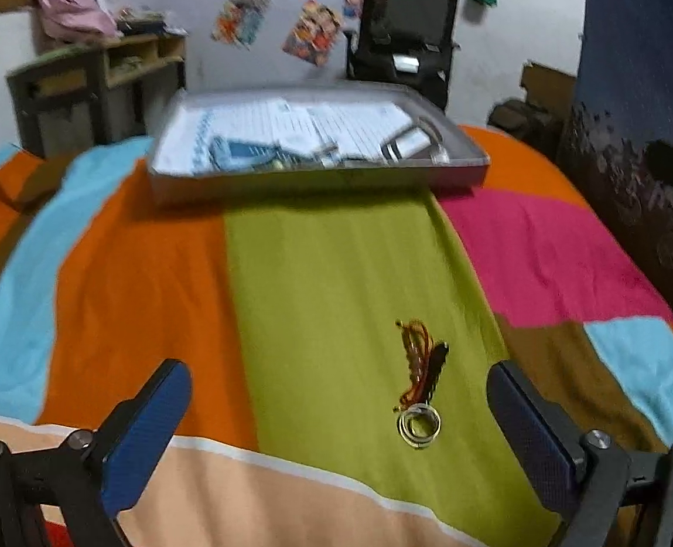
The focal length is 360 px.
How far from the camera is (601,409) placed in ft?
0.776

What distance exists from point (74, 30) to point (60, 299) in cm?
117.0

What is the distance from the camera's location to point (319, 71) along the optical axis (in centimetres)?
193.0

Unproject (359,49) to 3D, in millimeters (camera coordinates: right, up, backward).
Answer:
(110, 1064, -1478)

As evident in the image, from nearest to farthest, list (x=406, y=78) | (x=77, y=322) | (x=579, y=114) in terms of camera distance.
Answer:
(x=77, y=322)
(x=579, y=114)
(x=406, y=78)

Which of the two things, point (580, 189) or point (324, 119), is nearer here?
point (324, 119)

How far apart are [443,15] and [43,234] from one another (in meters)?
1.712

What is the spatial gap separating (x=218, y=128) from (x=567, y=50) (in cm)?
281.7

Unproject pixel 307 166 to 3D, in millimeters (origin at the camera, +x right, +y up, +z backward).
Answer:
(-25, 93, -304)

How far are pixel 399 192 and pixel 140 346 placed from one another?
0.278 metres

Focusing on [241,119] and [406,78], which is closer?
[241,119]

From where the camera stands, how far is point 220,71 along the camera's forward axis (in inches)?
72.40

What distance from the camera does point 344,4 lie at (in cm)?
167.6

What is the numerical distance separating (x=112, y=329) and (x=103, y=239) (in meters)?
0.110

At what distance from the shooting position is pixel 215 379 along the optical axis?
0.226 meters

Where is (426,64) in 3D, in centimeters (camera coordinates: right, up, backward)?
(42.2, 97.9, -145.1)

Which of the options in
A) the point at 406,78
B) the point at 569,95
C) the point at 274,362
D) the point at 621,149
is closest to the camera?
the point at 274,362

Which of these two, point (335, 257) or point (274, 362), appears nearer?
point (274, 362)

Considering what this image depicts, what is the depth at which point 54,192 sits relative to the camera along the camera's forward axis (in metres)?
0.488

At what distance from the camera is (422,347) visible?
275mm

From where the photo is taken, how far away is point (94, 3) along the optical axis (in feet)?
2.621

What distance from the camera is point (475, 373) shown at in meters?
0.262

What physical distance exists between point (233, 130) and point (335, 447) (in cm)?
35.4
